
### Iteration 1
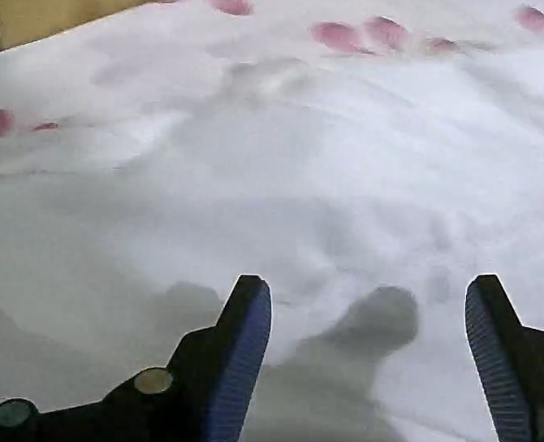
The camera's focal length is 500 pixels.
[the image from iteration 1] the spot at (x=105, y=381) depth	16.1 cm

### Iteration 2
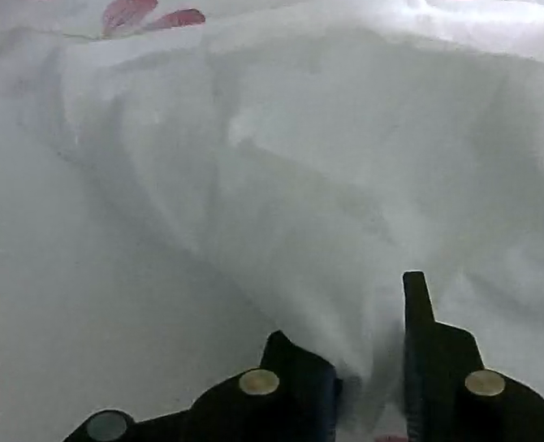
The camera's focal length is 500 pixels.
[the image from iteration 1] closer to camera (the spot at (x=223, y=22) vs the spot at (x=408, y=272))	the spot at (x=408, y=272)
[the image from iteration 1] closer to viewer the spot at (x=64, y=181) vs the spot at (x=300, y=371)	the spot at (x=300, y=371)
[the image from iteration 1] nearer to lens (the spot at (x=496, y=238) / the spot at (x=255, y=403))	the spot at (x=255, y=403)
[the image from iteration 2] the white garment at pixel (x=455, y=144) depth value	16.8 cm
